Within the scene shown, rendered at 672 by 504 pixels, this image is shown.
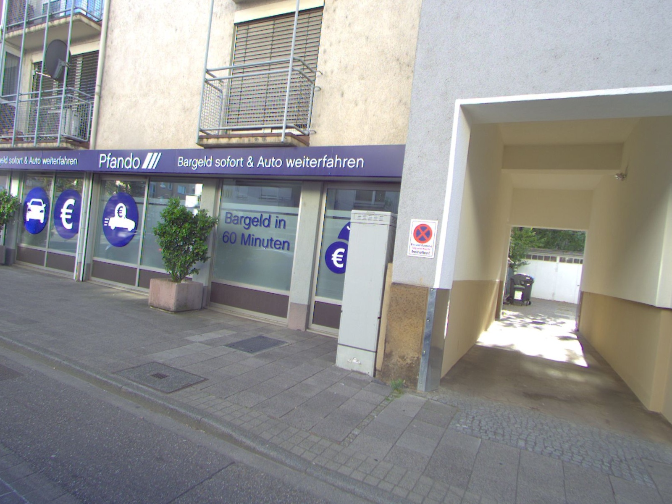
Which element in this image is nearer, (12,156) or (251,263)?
(251,263)

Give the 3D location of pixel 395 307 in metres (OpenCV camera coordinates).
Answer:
(0.67, 0.61, 4.74)

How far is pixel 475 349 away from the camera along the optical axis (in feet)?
25.3

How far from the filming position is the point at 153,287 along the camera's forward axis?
719cm

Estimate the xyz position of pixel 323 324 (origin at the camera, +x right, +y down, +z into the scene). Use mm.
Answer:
(-212, 1148, 6832)

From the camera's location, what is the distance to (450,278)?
4.76m

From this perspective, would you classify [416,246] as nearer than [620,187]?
Yes

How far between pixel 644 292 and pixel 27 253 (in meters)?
13.2

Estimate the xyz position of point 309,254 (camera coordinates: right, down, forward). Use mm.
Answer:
(-451, 45, 6886)

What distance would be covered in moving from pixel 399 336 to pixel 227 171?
4.19m

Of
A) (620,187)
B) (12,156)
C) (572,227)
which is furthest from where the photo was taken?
(572,227)

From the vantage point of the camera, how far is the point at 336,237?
676cm

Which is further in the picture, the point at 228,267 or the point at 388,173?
the point at 228,267

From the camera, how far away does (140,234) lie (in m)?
8.66

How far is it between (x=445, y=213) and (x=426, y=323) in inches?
46.3

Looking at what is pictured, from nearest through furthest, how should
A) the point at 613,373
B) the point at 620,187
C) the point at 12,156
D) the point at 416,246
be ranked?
the point at 416,246 → the point at 613,373 → the point at 620,187 → the point at 12,156

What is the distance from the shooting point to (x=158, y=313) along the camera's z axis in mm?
6980

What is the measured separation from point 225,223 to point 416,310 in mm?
4444

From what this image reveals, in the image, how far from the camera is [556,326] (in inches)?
538

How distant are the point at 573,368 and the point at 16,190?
13.5 metres

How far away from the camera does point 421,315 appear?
4.61 meters

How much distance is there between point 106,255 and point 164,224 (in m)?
3.10

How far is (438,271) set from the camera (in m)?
4.61
